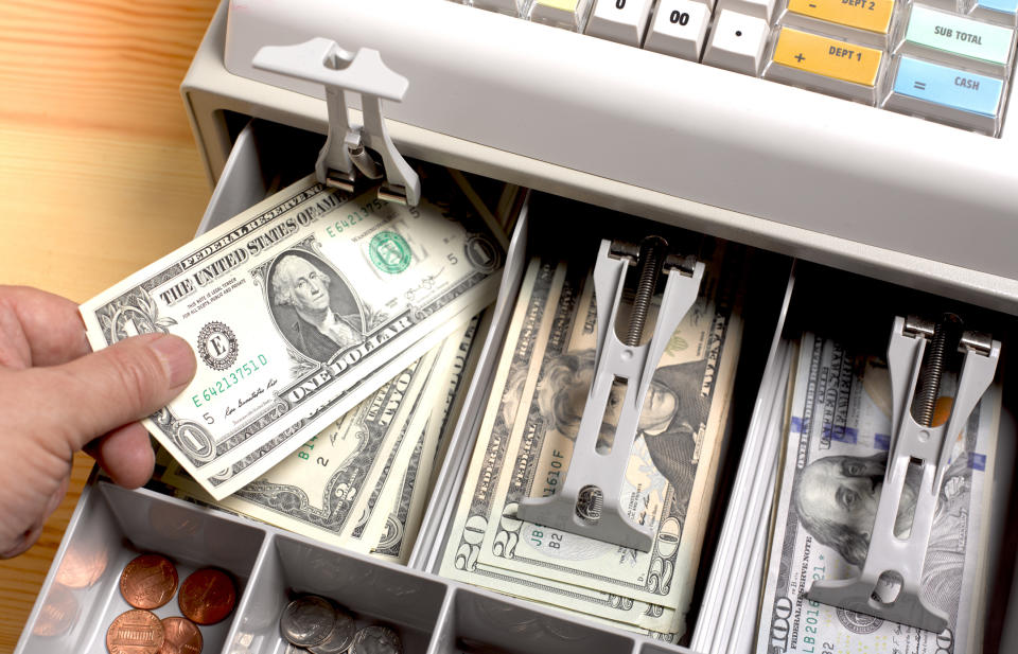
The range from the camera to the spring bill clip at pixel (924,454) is 49.0 centimetres.
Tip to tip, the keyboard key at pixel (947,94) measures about 3.4 centimetres.
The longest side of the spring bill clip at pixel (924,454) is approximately 10.1 centimetres.
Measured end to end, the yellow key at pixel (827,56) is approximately 3.3 centimetres.
